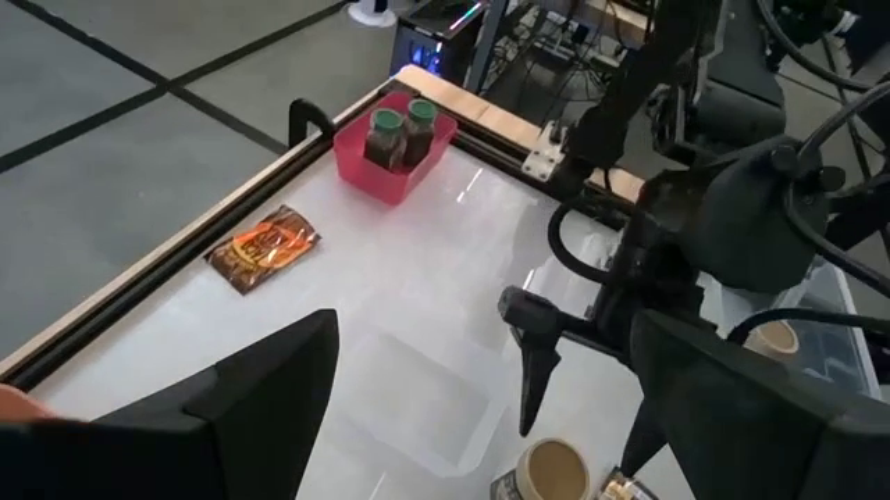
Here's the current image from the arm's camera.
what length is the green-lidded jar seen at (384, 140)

0.079 m

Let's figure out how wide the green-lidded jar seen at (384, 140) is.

0.054 m

